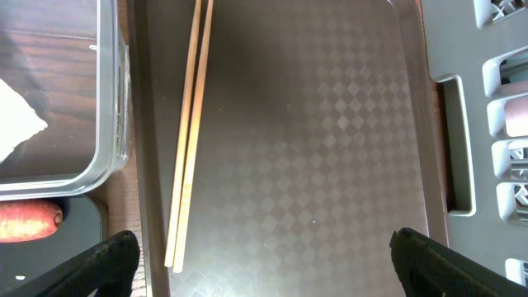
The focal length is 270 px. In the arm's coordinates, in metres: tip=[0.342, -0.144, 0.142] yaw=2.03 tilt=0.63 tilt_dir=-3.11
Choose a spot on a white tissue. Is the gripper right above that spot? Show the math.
White tissue: pixel (22, 124)
Spot straight below the gripper: (215, 204)
Error right in the image: about -0.142 m
Error up in the image: about 0.059 m
Image right, in the arm's axes = (cos(yaw), sin(yaw)) = (cos(2.03), sin(2.03)) = (-0.443, 0.896)
Image up, in the arm's axes = (-sin(yaw), cos(yaw)) = (-0.896, -0.443)
Move = error right * image right + error up * image up = -0.142 * (-0.443, 0.896) + 0.059 * (-0.896, -0.443) = (0.010, -0.153) m
Goal = tip + move = (0.342, -0.144) + (0.010, -0.153) = (0.352, -0.297) m
Distance to move = sqrt(0.010^2 + (-0.153)^2) = 0.153 m
Lined up (within 0.02 m)? 0.153 >= 0.02, so no
